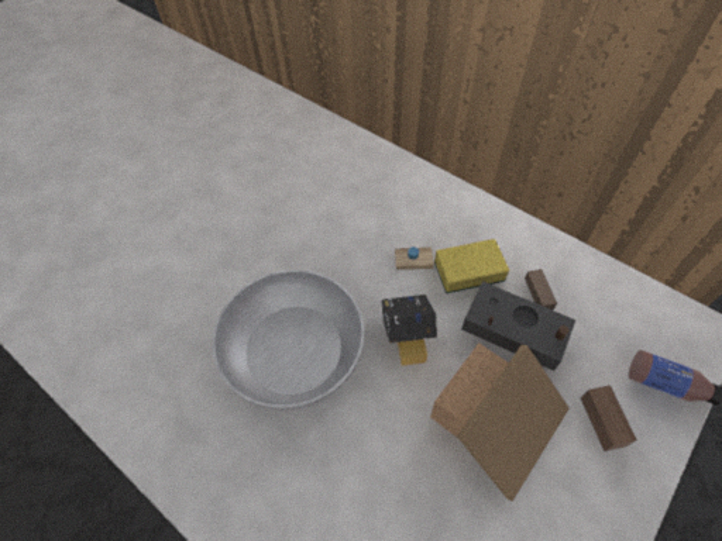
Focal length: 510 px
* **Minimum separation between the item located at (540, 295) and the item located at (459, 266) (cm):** 3.4
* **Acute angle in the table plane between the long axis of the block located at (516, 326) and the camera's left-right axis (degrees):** 29
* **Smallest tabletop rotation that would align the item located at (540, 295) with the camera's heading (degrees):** 8
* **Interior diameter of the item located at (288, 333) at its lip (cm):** 22.9
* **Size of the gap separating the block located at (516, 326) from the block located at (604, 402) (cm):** 5.4
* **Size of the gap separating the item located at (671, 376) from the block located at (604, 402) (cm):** 4.5
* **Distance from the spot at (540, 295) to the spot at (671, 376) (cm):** 22.4
